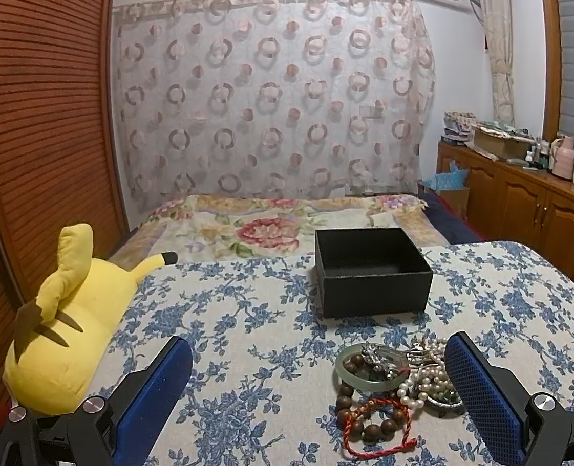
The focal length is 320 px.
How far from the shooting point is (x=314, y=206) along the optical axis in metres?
1.50

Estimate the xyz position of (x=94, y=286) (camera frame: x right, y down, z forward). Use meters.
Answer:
(-0.408, 0.106, 0.567)

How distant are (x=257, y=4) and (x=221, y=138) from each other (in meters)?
1.00

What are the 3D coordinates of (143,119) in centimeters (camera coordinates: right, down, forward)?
(-104.1, -81.0, 198.8)

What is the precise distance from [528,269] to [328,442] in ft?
1.42

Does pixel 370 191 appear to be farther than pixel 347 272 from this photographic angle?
Yes

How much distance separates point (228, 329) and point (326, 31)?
215.8cm

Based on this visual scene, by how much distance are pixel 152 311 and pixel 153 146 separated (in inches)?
78.99

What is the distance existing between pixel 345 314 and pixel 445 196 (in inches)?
71.62

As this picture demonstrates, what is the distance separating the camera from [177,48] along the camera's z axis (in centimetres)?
181.8

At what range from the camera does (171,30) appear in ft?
5.77

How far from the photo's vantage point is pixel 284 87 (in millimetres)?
2005

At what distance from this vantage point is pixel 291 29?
1.84m

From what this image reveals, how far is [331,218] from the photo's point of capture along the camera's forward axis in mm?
1385

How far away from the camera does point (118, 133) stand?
200.2 cm

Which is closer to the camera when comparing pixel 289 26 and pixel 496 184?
pixel 496 184

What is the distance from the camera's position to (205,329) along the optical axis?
34.6cm

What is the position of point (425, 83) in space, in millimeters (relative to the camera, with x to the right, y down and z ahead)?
(1000, -1133, 1994)

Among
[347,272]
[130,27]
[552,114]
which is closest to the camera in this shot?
[347,272]

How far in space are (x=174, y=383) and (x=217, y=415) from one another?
0.18 m

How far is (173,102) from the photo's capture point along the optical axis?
6.454ft

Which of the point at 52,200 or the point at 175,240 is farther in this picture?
the point at 175,240

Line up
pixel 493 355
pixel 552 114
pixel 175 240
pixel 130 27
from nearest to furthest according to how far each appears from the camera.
pixel 493 355, pixel 175 240, pixel 552 114, pixel 130 27
